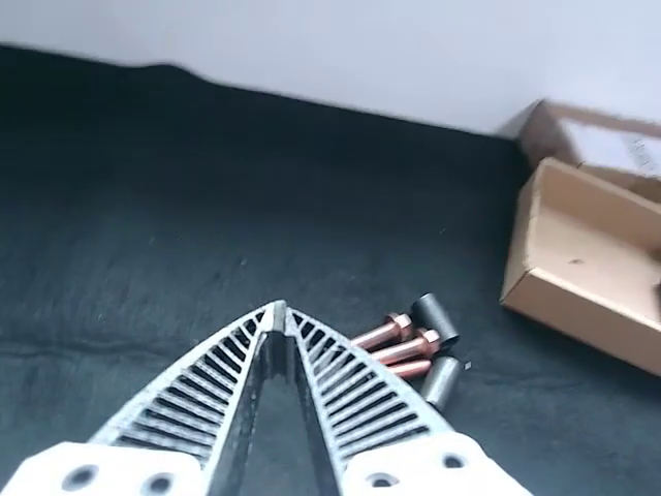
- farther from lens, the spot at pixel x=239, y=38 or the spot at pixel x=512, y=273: The spot at pixel x=239, y=38
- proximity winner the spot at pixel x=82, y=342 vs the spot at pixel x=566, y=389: The spot at pixel x=82, y=342
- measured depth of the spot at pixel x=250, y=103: 42.4 cm
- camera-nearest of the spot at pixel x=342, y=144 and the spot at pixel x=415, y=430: The spot at pixel x=415, y=430
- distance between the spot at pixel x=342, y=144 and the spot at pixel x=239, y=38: 13.1 cm
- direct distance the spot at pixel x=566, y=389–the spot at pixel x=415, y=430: 27.0 cm
